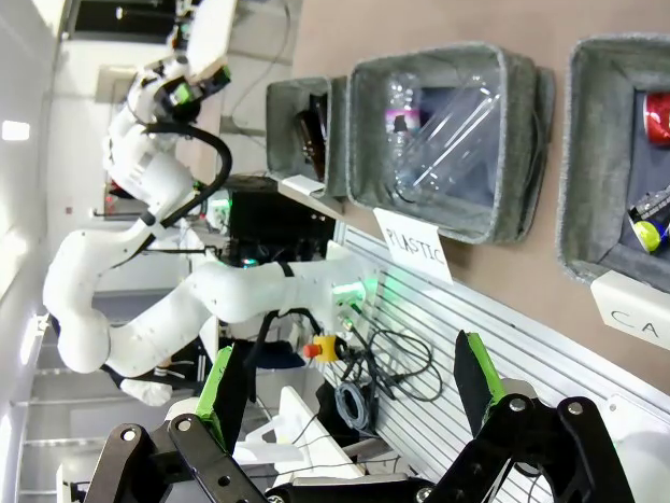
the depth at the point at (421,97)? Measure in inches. around 22.4 inches
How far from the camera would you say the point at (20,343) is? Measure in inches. around 105.0 inches
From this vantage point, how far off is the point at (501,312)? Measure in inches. around 24.5 inches
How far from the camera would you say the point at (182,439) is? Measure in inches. around 3.4 inches
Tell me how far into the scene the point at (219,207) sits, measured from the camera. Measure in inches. around 73.0 inches
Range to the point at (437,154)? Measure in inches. around 22.0 inches
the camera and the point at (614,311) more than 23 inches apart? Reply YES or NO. NO
